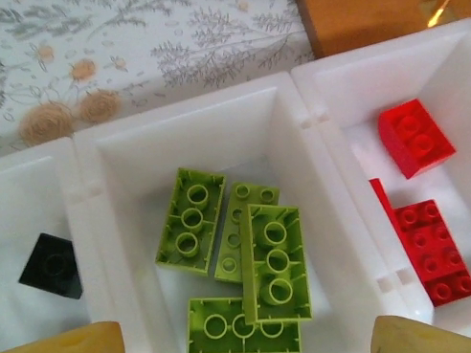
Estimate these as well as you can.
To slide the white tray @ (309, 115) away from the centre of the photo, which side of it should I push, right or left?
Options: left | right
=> left
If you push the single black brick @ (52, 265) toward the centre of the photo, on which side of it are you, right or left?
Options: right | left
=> left
